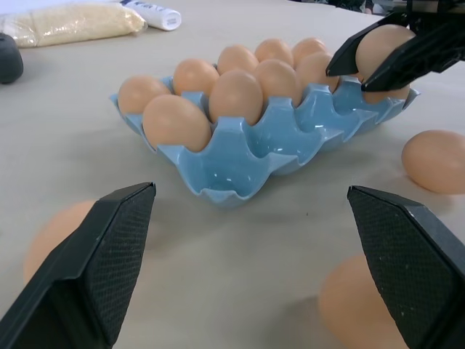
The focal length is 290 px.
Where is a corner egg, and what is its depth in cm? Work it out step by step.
Pixel: (173, 121)
Endpoints: (143, 119), (209, 125)
Apparent size = sqrt((209 - 143)**2 + (125 - 119)**2) = 66 px
Actual size ~ 4.1 cm
Distance from the camera = focal length * actual size / apparent size = 290 * 4.1 / 66 = 18.0 cm
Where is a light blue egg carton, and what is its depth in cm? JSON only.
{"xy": [227, 174], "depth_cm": 17.7}
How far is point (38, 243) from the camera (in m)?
0.11
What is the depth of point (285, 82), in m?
0.21
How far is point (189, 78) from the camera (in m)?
0.21
